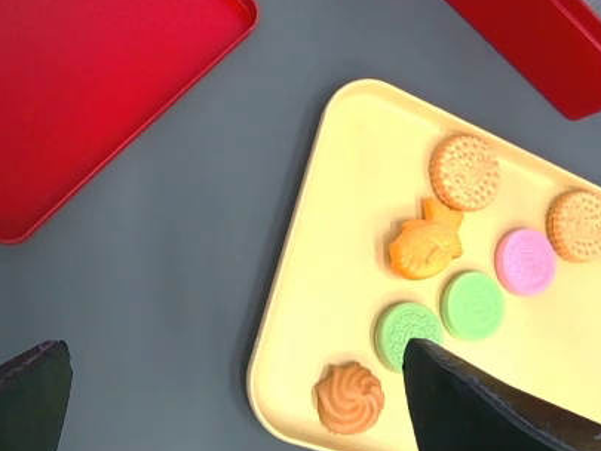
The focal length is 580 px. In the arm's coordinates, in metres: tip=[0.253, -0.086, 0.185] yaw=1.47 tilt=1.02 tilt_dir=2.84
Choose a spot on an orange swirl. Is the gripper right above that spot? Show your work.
Orange swirl: at (350, 398)
Spot straight below the gripper: (142, 353)
Gap right in the picture: about 0.117 m
Gap up in the picture: about -0.026 m
Picture right, in the arm's axes = (cos(yaw), sin(yaw)) = (cos(1.47), sin(1.47)) = (0.101, 0.995)
Picture up, in the arm's axes = (-sin(yaw), cos(yaw)) = (-0.995, 0.101)
Move = gap right * picture right + gap up * picture up = 0.117 * (0.101, 0.995) + (-0.026) * (-0.995, 0.101) = (0.038, 0.114) m
New position = tip + move = (0.253, -0.086) + (0.038, 0.114) = (0.291, 0.028) m
Length of the move = sqrt(0.038^2 + 0.114^2) = 0.120 m
Lined up (within 0.02 m)? 0.120 >= 0.02, so no
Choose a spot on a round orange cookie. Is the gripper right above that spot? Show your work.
Round orange cookie: at (463, 168)
Spot straight below the gripper: (142, 353)
Gap right in the picture: about 0.196 m
Gap up in the picture: about 0.114 m
Picture right, in the arm's axes = (cos(yaw), sin(yaw)) = (cos(1.47), sin(1.47)) = (0.101, 0.995)
Picture up, in the arm's axes = (-sin(yaw), cos(yaw)) = (-0.995, 0.101)
Move = gap right * picture right + gap up * picture up = 0.196 * (0.101, 0.995) + 0.114 * (-0.995, 0.101) = (-0.094, 0.207) m
New position = tip + move = (0.253, -0.086) + (-0.094, 0.207) = (0.159, 0.121) m
Length of the move = sqrt((-0.094)^2 + 0.207^2) = 0.227 m
Lined up (within 0.02 m)? 0.227 >= 0.02, so no
